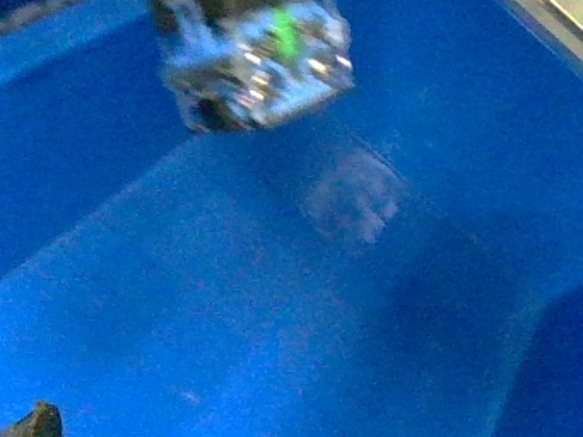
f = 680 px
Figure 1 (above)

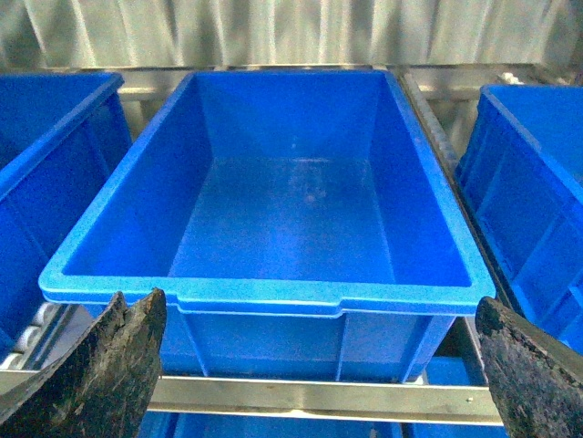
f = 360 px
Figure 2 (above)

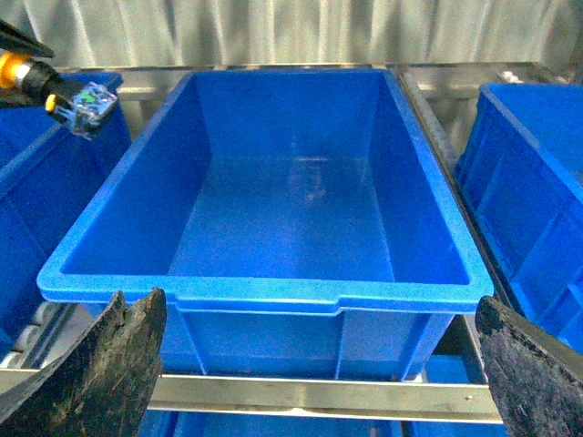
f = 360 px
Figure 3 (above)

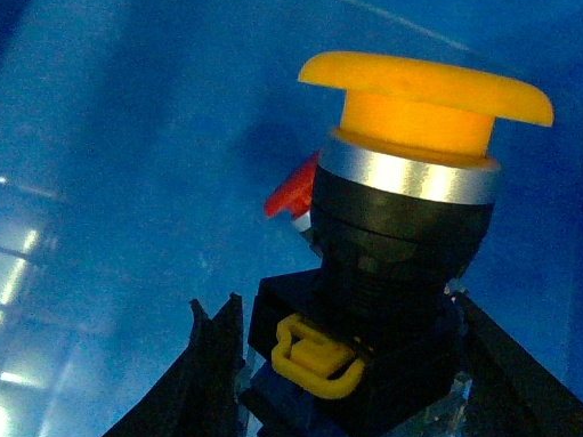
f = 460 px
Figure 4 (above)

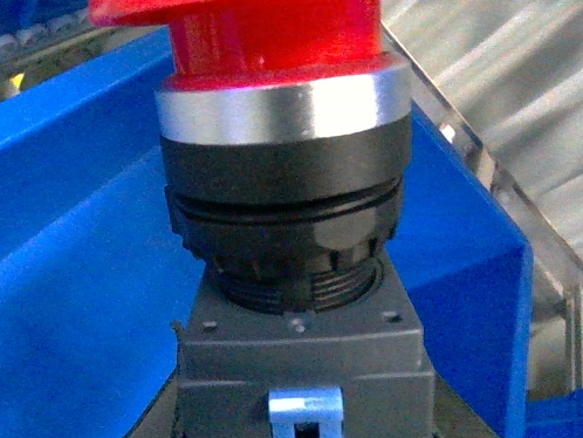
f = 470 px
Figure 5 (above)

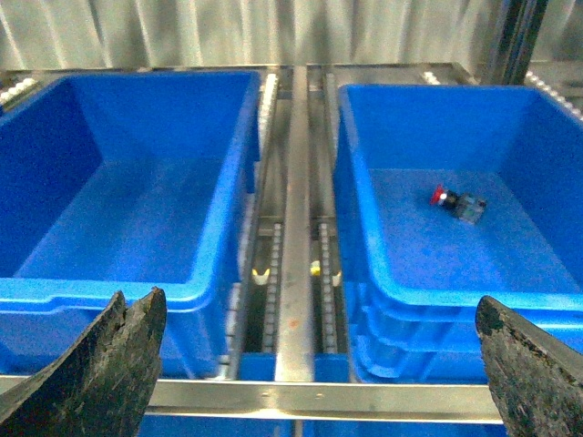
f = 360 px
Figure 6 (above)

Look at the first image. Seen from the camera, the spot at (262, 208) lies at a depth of 20.6 inches.
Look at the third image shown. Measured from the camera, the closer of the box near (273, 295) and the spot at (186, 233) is the box near (273, 295).
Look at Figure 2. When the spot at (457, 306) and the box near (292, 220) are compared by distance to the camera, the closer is the spot at (457, 306).
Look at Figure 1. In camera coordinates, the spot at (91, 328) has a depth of 15.5 inches.
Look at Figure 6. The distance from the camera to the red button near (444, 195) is 23.8 inches.
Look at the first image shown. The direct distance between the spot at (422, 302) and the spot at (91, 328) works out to 10.7 inches.
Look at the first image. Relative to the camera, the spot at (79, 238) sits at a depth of 16.8 inches.
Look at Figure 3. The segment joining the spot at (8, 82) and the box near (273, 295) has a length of 12.5 inches.
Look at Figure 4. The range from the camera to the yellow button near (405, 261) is 2.9 inches.
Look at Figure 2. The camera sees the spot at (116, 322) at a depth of 3.3 inches.
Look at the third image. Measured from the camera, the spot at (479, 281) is 10.6 inches away.
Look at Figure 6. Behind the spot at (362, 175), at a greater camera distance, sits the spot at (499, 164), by 10.1 inches.
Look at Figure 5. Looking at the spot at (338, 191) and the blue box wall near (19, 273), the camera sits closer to the spot at (338, 191).
